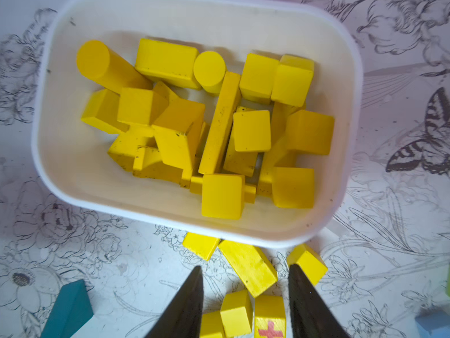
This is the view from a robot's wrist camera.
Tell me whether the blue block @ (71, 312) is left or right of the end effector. Easy: left.
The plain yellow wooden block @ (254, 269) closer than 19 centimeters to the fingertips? yes
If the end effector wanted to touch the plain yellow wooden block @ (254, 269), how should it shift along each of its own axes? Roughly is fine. The gripper should go 1 centimeter right, 8 centimeters down and 7 centimeters forward.
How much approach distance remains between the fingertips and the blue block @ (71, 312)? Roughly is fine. Approx. 5 centimeters.
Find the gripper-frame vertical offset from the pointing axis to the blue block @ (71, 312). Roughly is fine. Should be 13 centimeters down.
